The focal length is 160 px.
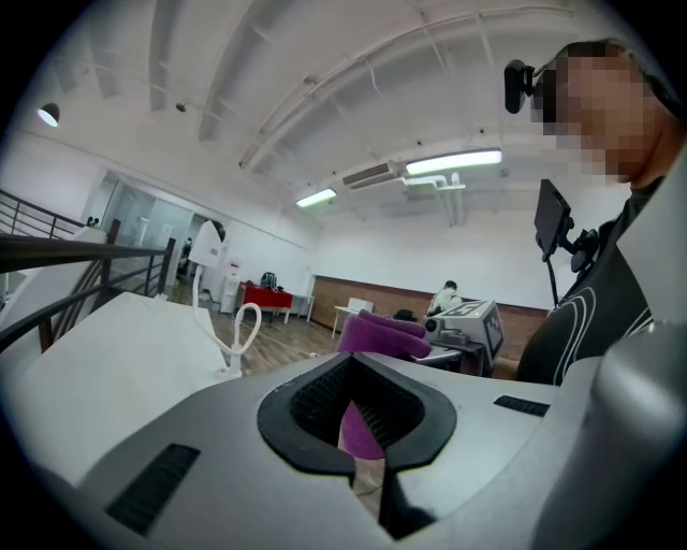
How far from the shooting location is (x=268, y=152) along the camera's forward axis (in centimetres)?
252.7

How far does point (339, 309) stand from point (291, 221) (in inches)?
114.62

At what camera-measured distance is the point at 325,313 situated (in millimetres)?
4507

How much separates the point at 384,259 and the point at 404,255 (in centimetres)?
47.0

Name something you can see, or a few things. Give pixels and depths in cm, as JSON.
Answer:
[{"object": "cloth", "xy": [381, 332], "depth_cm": 13.2}]

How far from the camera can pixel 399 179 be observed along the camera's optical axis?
212.7 centimetres

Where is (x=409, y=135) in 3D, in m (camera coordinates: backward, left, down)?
(-1.904, -0.885, -2.036)

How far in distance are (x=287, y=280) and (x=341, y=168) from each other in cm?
330.6

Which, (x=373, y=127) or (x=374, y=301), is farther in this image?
(x=374, y=301)

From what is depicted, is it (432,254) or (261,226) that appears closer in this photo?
(432,254)

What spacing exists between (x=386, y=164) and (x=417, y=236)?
1826 mm

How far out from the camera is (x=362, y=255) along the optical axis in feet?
13.577

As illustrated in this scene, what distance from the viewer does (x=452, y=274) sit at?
9.205 ft

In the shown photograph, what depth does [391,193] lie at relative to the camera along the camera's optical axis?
2.514 m

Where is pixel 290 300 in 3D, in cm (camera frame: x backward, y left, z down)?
(-387.2, 147.4, 67.7)

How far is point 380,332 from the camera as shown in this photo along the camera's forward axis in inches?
5.19

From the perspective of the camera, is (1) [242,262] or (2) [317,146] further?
(1) [242,262]

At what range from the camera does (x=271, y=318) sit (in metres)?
3.771
